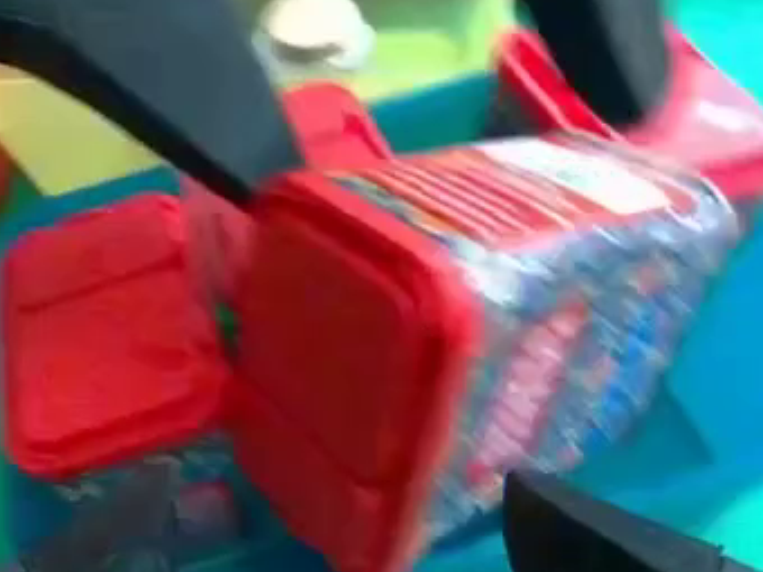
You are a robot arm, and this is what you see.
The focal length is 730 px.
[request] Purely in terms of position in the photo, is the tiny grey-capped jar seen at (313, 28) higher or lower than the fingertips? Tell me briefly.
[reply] The tiny grey-capped jar seen at (313, 28) is higher in the photo.
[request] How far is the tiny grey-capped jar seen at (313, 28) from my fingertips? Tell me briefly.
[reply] Around 17.7 centimeters, I'd say.
